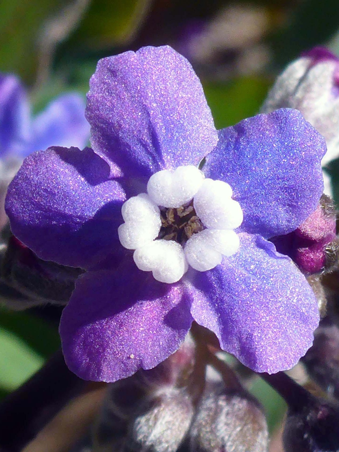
Can you tell if the spot at x=123, y=197 is more than 3 inches away from the camera? Reply YES or NO. -> NO.
Less than 0.7 inches between the lens and the spot at x=88, y=270? Reply YES or NO. -> NO.
